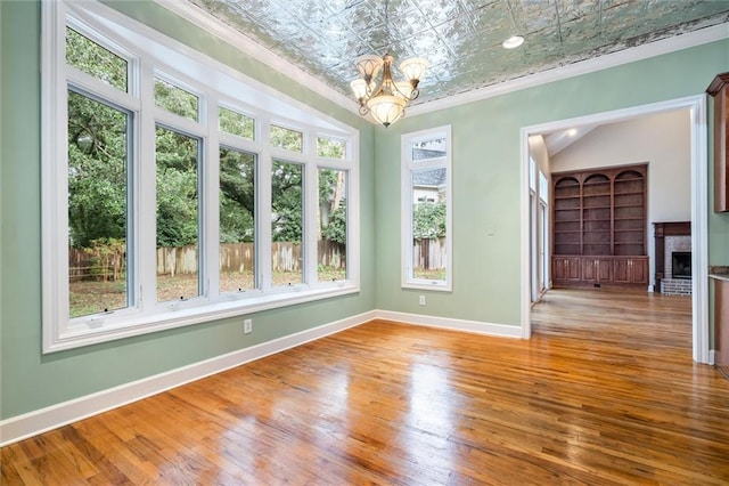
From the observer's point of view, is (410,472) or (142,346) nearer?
(410,472)

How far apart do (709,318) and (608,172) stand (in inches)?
285

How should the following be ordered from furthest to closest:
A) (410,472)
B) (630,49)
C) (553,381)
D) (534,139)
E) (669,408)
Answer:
(534,139), (630,49), (553,381), (669,408), (410,472)

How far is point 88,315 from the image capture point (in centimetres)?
245

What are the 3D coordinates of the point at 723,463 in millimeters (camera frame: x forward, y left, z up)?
(1734, -1906, -1169)

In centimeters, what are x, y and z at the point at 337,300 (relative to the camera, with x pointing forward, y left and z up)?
(450, 37, -79)

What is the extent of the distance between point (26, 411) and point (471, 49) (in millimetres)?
4657

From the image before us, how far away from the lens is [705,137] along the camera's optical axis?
3119 mm

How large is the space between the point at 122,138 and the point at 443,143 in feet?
12.4

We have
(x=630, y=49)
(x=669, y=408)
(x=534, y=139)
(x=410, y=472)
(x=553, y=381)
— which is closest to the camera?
(x=410, y=472)

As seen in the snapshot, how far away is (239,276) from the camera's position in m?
3.57

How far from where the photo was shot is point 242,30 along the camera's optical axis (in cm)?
313

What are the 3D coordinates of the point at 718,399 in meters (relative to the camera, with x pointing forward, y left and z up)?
(2.45, -2.64, -1.17)

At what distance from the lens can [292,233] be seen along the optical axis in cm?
417

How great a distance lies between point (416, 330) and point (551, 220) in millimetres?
7221

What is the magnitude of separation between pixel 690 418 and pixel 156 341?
3911 mm

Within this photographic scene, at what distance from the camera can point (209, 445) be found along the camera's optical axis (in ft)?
6.34

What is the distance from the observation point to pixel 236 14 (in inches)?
115

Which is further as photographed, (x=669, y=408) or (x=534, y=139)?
(x=534, y=139)

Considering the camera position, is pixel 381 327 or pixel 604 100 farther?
pixel 381 327

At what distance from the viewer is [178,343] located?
109 inches

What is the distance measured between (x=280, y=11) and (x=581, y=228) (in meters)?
9.57

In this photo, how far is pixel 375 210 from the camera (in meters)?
5.24
